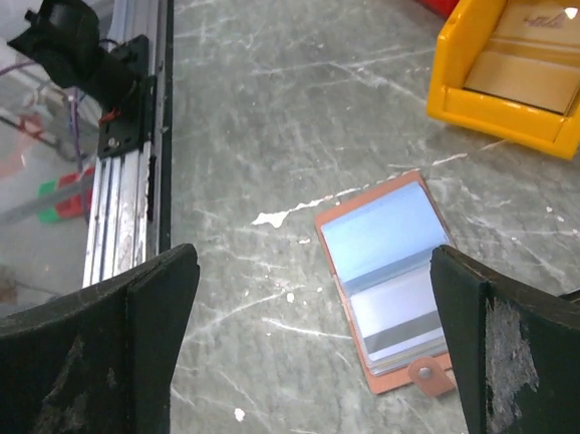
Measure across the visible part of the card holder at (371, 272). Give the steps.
Physical size ≈ 17.3 cm
Edge pixels: (368, 190), (436, 394)
Size in the image = √((436 - 368)² + (394 - 190)²) = 215 px
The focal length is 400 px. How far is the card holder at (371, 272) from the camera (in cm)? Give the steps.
Depth = focal length · physical size / size in the image = 400 · 17.3 / 215 = 32.2 cm
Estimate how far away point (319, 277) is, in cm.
35.3
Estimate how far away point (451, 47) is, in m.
0.306
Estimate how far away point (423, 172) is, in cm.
35.4
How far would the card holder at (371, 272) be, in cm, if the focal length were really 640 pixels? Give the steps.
Depth = focal length · physical size / size in the image = 640 · 17.3 / 215 = 51.5 cm
